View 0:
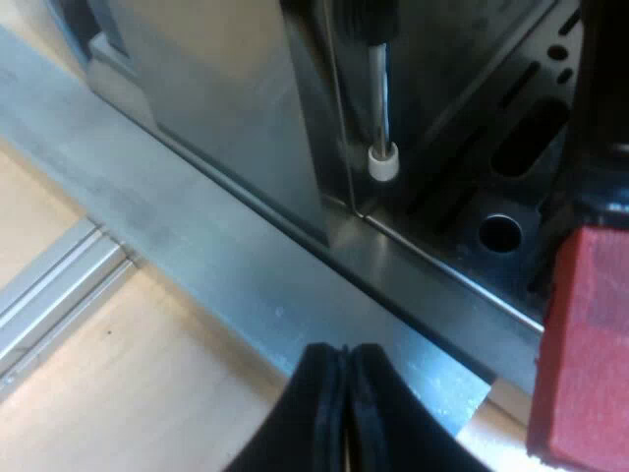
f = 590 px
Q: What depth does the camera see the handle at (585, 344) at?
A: Around 0.110 m
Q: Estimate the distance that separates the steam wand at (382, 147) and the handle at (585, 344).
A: Around 0.146 m
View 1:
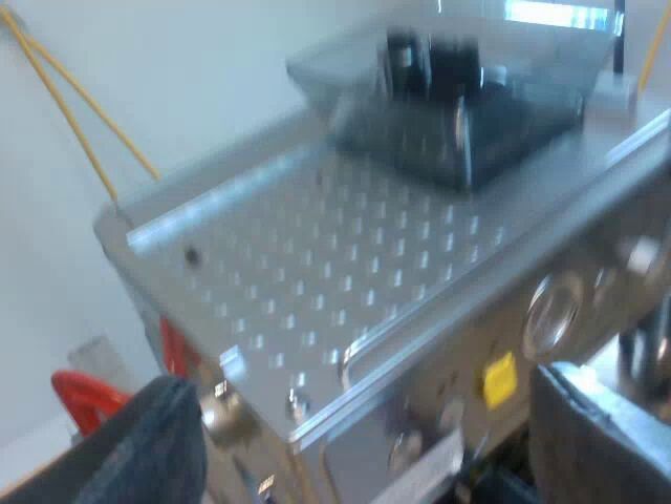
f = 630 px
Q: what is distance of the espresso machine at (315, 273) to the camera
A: Around 0.320 m
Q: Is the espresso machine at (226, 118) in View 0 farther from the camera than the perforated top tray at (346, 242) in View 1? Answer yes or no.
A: No
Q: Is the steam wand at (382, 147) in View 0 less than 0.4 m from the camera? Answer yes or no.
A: Yes
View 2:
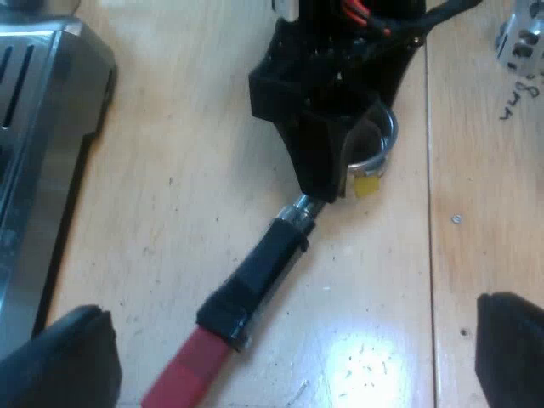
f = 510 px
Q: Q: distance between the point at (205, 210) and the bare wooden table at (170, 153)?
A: Around 0.054 m
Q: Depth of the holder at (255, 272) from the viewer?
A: Around 0.285 m
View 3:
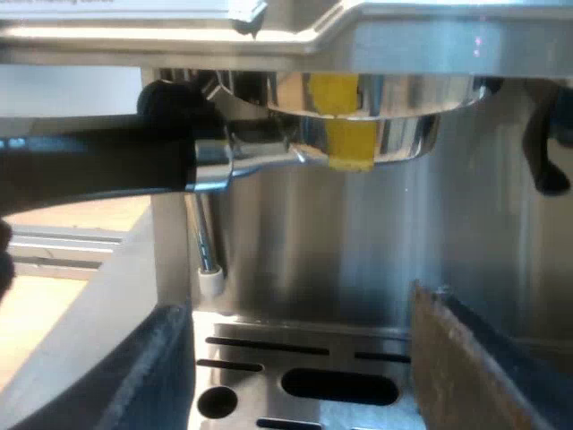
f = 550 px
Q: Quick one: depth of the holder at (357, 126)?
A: Around 0.177 m
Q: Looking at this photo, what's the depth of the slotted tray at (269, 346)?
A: Around 0.287 m
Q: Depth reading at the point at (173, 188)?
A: Around 0.188 m
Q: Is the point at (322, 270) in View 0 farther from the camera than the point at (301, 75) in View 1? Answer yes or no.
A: No
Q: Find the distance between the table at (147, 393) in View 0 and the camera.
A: Around 0.303 m
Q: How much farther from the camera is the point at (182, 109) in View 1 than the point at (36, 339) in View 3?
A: 0.351 m
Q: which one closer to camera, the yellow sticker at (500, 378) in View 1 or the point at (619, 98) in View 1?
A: The yellow sticker at (500, 378) in View 1
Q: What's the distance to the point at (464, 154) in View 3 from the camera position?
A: Around 0.247 m
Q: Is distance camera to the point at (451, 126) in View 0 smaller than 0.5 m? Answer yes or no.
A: Yes
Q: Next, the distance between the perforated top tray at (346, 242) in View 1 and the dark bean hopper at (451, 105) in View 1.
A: Around 0.093 m
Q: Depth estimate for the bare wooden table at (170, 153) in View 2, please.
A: Around 0.369 m
